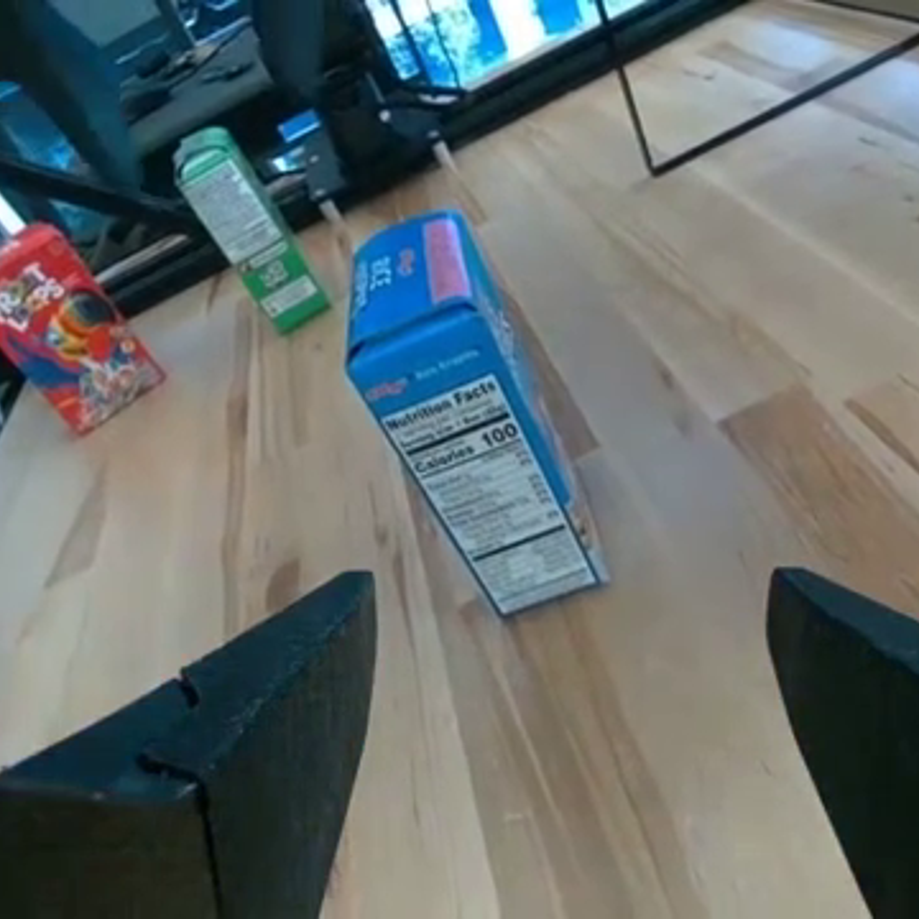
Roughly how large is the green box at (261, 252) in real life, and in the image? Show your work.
Real size ~ 13.5 cm
Edge pixels: (189, 135), (303, 319)
Size in the image = sqrt((303 - 189)**2 + (319 - 135)**2) = 216 px
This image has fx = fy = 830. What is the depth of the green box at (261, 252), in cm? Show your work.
Depth = focal length * real size / size in the image = 830 * 13.5 / 216 = 51.9 cm
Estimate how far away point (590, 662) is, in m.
0.28
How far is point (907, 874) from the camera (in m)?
0.07
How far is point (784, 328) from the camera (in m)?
0.36
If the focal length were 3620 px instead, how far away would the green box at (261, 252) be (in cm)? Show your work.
Depth = focal length * real size / size in the image = 3620 * 13.5 / 216 = 226.2 cm
